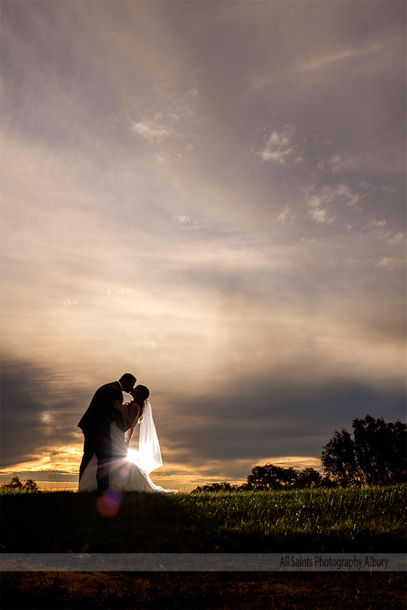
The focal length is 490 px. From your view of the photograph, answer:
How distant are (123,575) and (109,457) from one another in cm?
754

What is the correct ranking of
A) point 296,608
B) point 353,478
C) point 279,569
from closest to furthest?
point 296,608 < point 279,569 < point 353,478

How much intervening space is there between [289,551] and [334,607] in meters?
2.85

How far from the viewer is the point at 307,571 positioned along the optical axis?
9.99 m

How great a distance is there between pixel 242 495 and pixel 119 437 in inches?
189

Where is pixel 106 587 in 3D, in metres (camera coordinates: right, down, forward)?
(-1.70, 4.97, 8.60)

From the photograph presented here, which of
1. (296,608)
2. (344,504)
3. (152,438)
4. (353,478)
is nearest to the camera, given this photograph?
(296,608)

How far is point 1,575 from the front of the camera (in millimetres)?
8992

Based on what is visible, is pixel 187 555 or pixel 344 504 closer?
pixel 187 555

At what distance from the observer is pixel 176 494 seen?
1653cm

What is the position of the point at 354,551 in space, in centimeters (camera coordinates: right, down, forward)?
(350, 571, 1135)

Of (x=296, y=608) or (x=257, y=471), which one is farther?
(x=257, y=471)

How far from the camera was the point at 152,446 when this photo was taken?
18312 millimetres

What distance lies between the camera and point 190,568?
9.80 metres

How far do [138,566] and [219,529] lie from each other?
273cm

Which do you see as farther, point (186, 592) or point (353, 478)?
point (353, 478)

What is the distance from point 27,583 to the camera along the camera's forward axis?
28.3ft

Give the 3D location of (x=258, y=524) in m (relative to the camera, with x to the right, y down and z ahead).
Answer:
(1.38, 5.56, 12.37)

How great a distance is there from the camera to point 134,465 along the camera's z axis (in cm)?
1702

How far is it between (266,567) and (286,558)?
2.49 feet

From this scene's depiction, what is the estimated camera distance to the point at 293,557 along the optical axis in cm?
1076

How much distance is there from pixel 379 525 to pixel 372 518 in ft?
3.30

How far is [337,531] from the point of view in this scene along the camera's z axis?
478 inches
